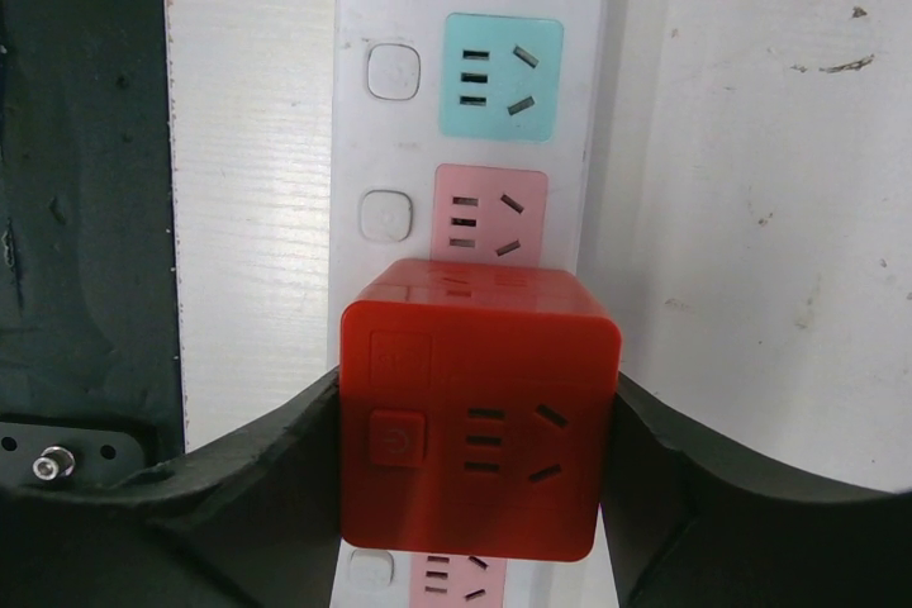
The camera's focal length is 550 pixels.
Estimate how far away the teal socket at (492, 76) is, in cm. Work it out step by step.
Actual size ≈ 3.4 cm
Opposite edges: (442, 73), (558, 81)
Apparent size = √((558 − 442)² + (81 − 73)²) = 116 px
Depth = focal length × actual size / apparent size = 550 × 3.4 / 116 = 16.1 cm
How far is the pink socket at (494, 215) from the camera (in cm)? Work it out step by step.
Actual size ≈ 3.4 cm
Opposite edges: (434, 211), (543, 219)
Apparent size = √((543 − 434)² + (219 − 211)²) = 109 px
Depth = focal length × actual size / apparent size = 550 × 3.4 / 109 = 17.2 cm
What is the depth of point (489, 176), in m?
0.164
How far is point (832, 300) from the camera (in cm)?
19.9
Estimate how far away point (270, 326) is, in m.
0.207
